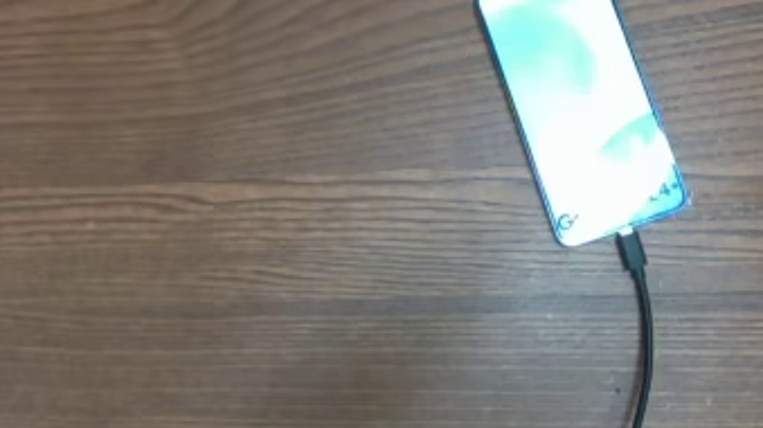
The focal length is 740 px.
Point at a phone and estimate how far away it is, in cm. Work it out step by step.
Pixel: (588, 116)
Endpoints: (517, 122), (643, 78)
Size in pixels = √((643 − 517)² + (122 − 78)²) = 133 px
Real size ≈ 7.4 cm
Distance = focal length × real size / size in pixels = 740 × 7.4 / 133 = 41.2 cm
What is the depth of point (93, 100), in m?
0.437
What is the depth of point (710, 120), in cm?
41.5
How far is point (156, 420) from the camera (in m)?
0.419
